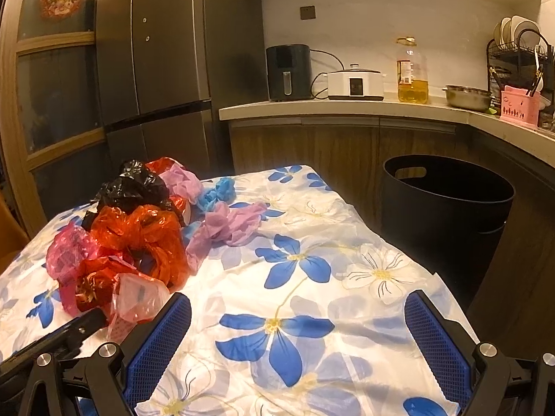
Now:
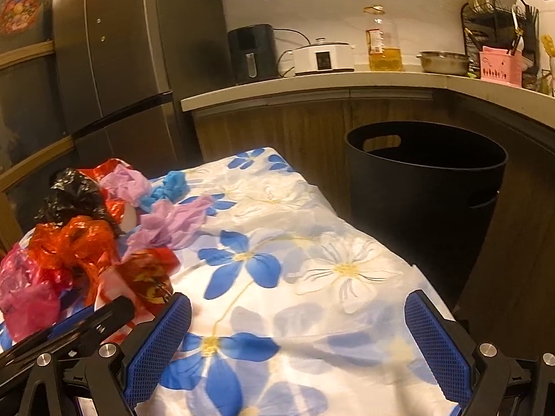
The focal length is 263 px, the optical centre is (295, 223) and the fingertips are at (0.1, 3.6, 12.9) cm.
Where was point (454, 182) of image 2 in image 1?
[470, 211]
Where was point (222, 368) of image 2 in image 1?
[284, 343]
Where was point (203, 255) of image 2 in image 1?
[260, 253]
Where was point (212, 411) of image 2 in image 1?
[275, 378]
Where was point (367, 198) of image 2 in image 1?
[396, 218]
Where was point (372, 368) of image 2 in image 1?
[404, 345]
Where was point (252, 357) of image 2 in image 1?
[311, 334]
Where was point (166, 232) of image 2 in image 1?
[227, 230]
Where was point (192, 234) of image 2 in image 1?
[249, 234]
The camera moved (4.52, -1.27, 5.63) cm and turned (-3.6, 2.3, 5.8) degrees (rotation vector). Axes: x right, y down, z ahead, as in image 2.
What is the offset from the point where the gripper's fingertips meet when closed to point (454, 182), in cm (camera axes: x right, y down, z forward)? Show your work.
In image 1: (470, 211)
Lens distortion: too large to triangulate
Estimated depth ≈ 21.4 cm
Right of the camera ≈ 15.1 cm
Down from the camera ≈ -3.9 cm
Offset = (right, down, depth) − fingertips = (15.1, -3.9, 21.4) − (0.1, 3.6, 12.9) = (15.0, -7.5, 8.5) cm
Would closing now pinch that exact spot? no
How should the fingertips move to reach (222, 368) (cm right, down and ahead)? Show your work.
In image 1: (284, 343)
Lens distortion: too large to triangulate
Estimated depth ≈ 16.5 cm
Right of the camera ≈ -5.3 cm
Down from the camera ≈ 10.6 cm
Offset = (right, down, depth) − fingertips = (-5.3, 10.6, 16.5) − (0.1, 3.6, 12.9) = (-5.4, 7.0, 3.6) cm
Would closing now pinch that exact spot? no
